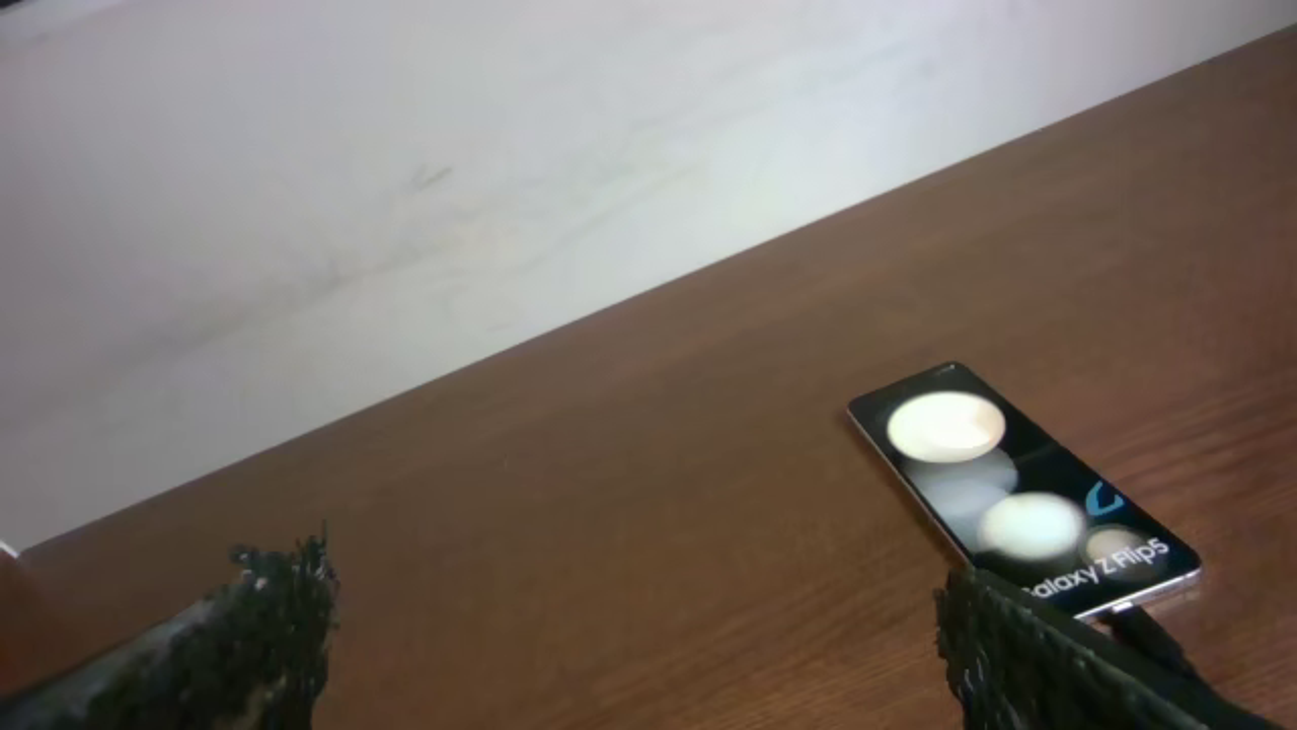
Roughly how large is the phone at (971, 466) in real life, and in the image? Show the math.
Physical size ≈ 16.5 cm
Endpoints: (876, 390), (1138, 601)
Size in pixels = sqrt((1138 - 876)^2 + (601 - 390)^2) = 336 px
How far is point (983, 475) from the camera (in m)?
0.306
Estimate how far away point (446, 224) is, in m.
0.568
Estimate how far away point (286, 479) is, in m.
0.558
